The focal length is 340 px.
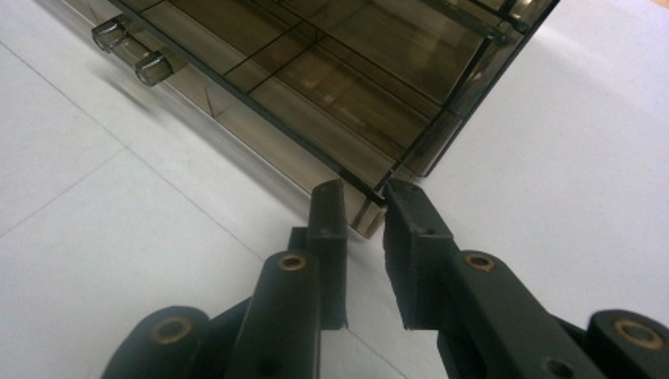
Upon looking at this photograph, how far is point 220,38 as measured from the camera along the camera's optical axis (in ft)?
0.542

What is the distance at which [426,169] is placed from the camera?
0.135 m

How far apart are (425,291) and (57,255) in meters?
0.118

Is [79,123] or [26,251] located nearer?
[26,251]

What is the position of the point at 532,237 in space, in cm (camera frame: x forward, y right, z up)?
(14.0, 8.2, -2.0)

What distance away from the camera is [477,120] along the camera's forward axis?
16.6 cm

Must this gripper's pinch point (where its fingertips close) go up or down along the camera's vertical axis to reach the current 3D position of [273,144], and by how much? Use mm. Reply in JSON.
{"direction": "up", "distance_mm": 20}

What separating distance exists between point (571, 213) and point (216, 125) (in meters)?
0.157

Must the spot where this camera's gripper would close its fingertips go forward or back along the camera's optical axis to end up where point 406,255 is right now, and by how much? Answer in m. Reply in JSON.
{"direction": "back", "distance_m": 0.037}

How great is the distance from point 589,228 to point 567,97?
7.8 centimetres

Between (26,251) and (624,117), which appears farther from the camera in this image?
(624,117)

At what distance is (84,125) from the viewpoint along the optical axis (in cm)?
13.6

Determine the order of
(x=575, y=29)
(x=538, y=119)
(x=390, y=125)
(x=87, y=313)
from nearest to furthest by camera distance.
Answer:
1. (x=87, y=313)
2. (x=390, y=125)
3. (x=538, y=119)
4. (x=575, y=29)

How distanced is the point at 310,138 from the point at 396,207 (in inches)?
2.60

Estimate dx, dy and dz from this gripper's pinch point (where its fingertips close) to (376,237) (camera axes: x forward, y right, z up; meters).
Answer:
(0.009, 0.006, -0.011)

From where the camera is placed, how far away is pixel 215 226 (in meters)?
0.124

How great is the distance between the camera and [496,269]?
66 mm

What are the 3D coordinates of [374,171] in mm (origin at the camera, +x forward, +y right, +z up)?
(133, 16, 7)

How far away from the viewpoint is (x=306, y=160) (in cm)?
9.6

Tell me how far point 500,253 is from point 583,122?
9.6 cm

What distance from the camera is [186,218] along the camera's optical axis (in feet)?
0.407

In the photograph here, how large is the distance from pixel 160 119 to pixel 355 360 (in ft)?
0.393

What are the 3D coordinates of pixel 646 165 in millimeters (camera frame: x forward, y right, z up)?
(168, 154, 12)

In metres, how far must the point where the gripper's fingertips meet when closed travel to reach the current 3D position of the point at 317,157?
0.029

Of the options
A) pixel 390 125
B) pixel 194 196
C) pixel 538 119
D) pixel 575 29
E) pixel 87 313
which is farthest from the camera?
pixel 575 29

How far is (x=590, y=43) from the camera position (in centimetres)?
21.1

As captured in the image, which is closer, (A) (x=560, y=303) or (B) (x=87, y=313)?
(B) (x=87, y=313)
